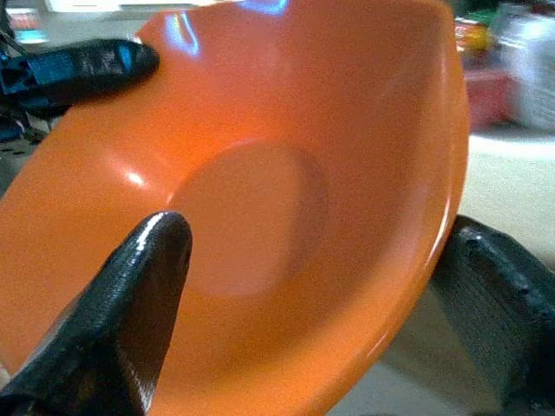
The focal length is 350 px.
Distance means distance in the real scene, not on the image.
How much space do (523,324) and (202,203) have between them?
0.516 feet

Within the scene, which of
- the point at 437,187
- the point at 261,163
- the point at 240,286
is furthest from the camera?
the point at 261,163

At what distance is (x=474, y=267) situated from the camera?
0.073 metres

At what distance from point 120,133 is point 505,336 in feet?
0.657

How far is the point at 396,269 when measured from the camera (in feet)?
0.262

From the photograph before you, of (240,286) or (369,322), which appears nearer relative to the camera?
(369,322)

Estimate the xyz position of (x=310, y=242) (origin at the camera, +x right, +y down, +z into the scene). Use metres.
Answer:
(0.015, 0.016, 0.150)

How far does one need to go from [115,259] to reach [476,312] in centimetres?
7.6

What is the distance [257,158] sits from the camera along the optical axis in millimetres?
191

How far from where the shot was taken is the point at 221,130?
0.675 feet

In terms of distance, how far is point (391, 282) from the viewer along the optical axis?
3.10 inches

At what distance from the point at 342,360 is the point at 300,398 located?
1.2 cm

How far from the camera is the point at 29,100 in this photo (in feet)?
0.618

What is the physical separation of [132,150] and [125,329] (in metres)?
0.162

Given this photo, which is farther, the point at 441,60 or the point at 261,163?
the point at 261,163

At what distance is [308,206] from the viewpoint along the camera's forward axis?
0.161 meters

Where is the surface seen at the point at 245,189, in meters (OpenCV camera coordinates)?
(-0.016, -0.008, 0.184)

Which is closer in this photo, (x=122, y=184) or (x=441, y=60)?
(x=441, y=60)

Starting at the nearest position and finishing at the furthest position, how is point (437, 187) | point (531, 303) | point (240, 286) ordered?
point (531, 303) → point (437, 187) → point (240, 286)

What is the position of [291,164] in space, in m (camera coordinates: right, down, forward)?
(0.008, -0.021, 0.179)

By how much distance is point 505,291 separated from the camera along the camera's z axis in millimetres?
65

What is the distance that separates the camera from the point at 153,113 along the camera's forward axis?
0.205m
